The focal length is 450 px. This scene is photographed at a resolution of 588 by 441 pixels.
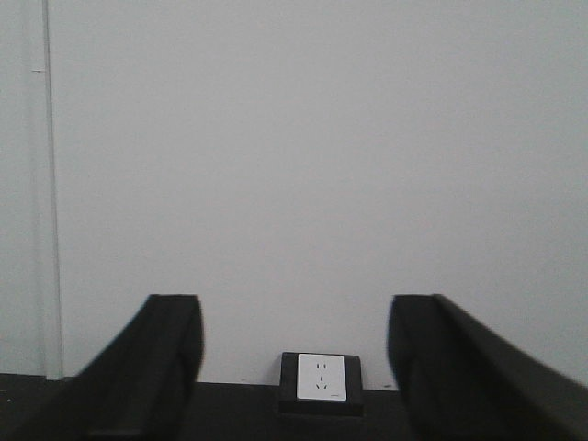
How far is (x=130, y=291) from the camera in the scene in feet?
2.78

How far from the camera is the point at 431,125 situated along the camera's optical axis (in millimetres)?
808

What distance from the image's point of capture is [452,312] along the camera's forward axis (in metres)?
0.10

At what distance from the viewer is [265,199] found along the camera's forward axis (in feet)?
2.71

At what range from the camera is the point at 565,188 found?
822 mm

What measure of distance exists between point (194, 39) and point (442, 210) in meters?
0.53

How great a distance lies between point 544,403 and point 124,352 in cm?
7.5

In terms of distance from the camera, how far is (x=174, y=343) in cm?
9.6

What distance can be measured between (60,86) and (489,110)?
75.0 centimetres

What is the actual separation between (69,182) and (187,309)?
0.80 meters

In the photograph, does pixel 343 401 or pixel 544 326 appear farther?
pixel 544 326

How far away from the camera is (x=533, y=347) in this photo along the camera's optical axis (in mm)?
862

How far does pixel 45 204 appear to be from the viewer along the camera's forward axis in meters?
0.82

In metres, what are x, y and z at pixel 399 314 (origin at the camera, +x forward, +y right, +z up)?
(0.107, 0.025, -0.025)

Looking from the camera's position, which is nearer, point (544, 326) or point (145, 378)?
point (145, 378)

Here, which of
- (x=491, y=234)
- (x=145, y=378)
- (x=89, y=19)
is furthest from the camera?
(x=491, y=234)

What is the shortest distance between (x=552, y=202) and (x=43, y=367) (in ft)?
3.26

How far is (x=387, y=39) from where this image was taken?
0.79m

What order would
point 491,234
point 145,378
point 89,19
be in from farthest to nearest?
point 491,234, point 89,19, point 145,378

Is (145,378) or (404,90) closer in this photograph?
(145,378)

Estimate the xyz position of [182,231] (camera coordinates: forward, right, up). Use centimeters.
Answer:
(83.1, -20.5, -4.4)

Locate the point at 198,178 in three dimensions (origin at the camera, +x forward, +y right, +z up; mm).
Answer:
(817, -172, 51)

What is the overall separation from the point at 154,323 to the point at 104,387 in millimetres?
22
